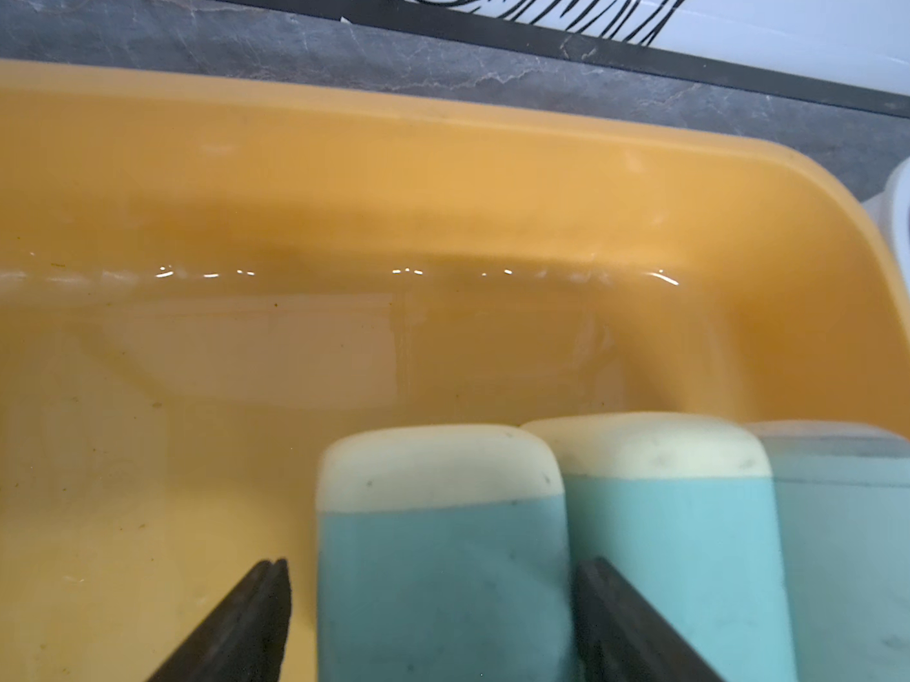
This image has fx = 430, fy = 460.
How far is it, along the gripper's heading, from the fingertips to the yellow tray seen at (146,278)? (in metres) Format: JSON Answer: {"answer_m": 0.085}
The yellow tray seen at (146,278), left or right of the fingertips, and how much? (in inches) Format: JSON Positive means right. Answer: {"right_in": -4.0}
